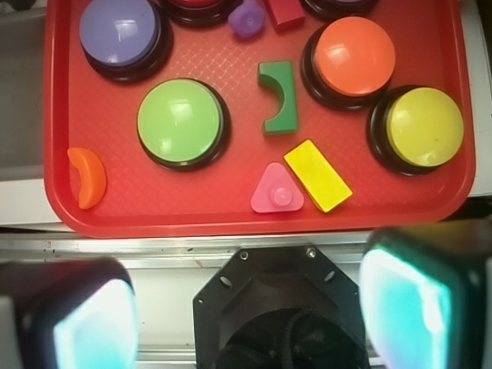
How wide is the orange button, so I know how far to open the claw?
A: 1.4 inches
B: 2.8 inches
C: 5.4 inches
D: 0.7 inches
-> B
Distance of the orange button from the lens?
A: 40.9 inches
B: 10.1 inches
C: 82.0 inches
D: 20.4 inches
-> B
